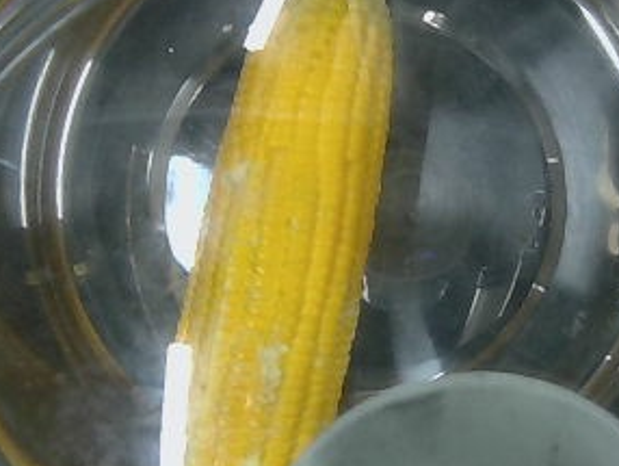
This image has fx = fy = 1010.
distance from camera to pixel (x=174, y=274)? No need to be exact. Don't use digits.
Eleven inches.

distance from camera to pixel (x=427, y=243)? No need to be exact. Don't use digits.
Twelve inches.

distance from camera to pixel (x=555, y=222)? No need to be exact. Don't use digits.
Eleven inches.

distance from camera to pixel (x=578, y=358)? No need to be exact. Don't use digits.
Twelve inches.

